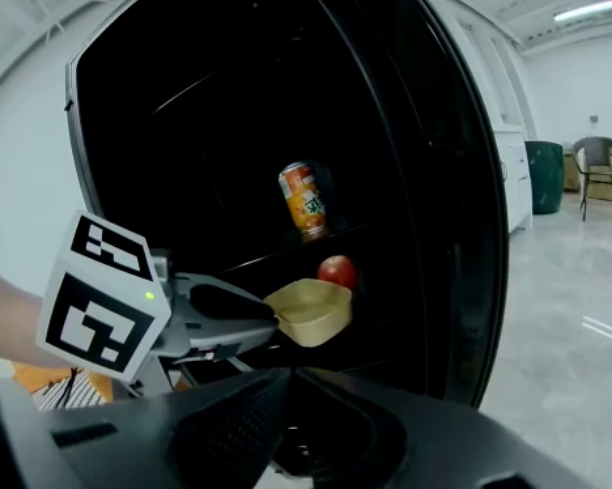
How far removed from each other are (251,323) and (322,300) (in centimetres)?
18.2

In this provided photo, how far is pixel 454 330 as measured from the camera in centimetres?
14.8

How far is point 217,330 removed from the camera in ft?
0.441

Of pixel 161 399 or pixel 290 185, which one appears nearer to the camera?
pixel 161 399

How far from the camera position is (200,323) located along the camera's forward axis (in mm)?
130

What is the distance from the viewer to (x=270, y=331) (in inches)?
6.87

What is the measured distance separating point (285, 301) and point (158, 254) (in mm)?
259

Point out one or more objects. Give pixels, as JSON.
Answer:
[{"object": "dark fridge", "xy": [442, 173]}]

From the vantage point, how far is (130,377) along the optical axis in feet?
0.245

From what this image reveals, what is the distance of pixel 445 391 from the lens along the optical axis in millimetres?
168

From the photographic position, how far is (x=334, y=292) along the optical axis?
1.068ft

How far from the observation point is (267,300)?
14.09 inches

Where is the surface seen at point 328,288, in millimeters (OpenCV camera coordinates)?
(41, 77, 340)

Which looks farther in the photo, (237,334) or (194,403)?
(237,334)

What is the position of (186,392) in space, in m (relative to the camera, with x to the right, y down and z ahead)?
(-0.045, 0.055, 0.054)

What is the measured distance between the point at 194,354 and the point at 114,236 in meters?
0.101

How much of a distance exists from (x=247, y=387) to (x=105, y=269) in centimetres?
9.0

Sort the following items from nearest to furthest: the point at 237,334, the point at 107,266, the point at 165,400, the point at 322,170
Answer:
1. the point at 165,400
2. the point at 107,266
3. the point at 237,334
4. the point at 322,170
